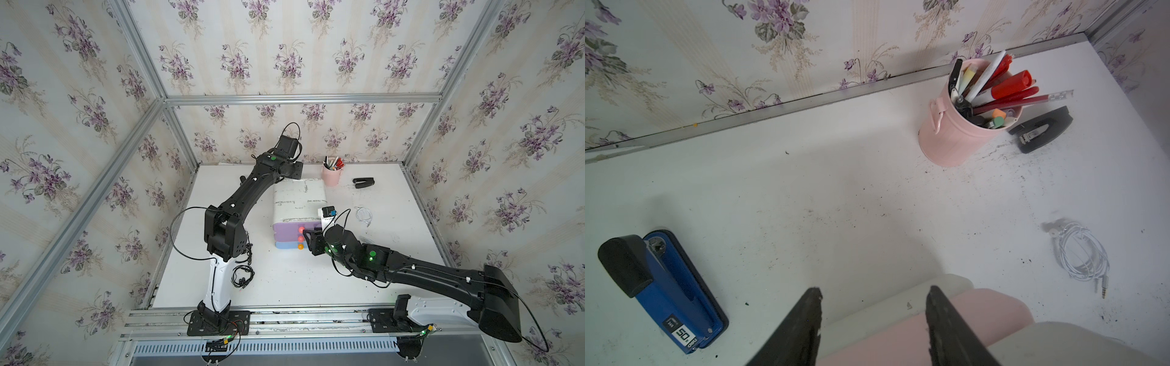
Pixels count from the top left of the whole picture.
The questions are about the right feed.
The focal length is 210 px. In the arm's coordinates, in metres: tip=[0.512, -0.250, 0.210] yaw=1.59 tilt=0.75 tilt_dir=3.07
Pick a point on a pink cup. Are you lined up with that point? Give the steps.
Pink cup: at (958, 139)
Going straight down, the gripper lands at: (861, 261)
Gap right in the image ≈ 0.119 m
Gap up in the image ≈ 0.141 m
Image right, in the arm's axes = (cos(yaw), sin(yaw)) = (cos(1.59), sin(1.59)) = (-0.019, 1.000)
Image up, in the arm's axes = (-sin(yaw), cos(yaw)) = (-1.000, -0.019)
Move = gap right * image right + gap up * image up = 0.119 * (-0.019, 1.000) + 0.141 * (-1.000, -0.019) = (-0.143, 0.116) m
Goal = tip + move = (0.512, -0.250) + (-0.143, 0.116) = (0.369, -0.134) m
Distance to move = sqrt((-0.143)^2 + 0.116^2) = 0.184 m
Lined up (within 0.02 m)? 0.184 >= 0.02, so no
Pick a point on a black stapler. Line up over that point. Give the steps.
Black stapler: at (1040, 129)
Going straight down, the gripper lands at: (861, 261)
Gap right in the image ≈ 0.302 m
Gap up in the image ≈ 0.195 m
Image right, in the arm's axes = (cos(yaw), sin(yaw)) = (cos(1.59), sin(1.59)) = (-0.019, 1.000)
Image up, in the arm's axes = (-sin(yaw), cos(yaw)) = (-1.000, -0.019)
Move = gap right * image right + gap up * image up = 0.302 * (-0.019, 1.000) + 0.195 * (-1.000, -0.019) = (-0.201, 0.298) m
Goal = tip + move = (0.512, -0.250) + (-0.201, 0.298) = (0.311, 0.048) m
Distance to move = sqrt((-0.201)^2 + 0.298^2) = 0.359 m
Lined up before moving (within 0.02 m)? 0.359 >= 0.02, so no
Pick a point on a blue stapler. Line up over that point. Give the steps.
Blue stapler: at (664, 292)
Going straight down, the gripper lands at: (861, 261)
Gap right in the image ≈ -0.218 m
Gap up in the image ≈ -0.024 m
Image right, in the arm's axes = (cos(yaw), sin(yaw)) = (cos(1.59), sin(1.59)) = (-0.019, 1.000)
Image up, in the arm's axes = (-sin(yaw), cos(yaw)) = (-1.000, -0.019)
Move = gap right * image right + gap up * image up = -0.218 * (-0.019, 1.000) + (-0.024) * (-1.000, -0.019) = (0.028, -0.218) m
Goal = tip + move = (0.512, -0.250) + (0.028, -0.218) = (0.540, -0.468) m
Distance to move = sqrt(0.028^2 + (-0.218)^2) = 0.220 m
Lined up before moving (within 0.02 m)? 0.220 >= 0.02, so no
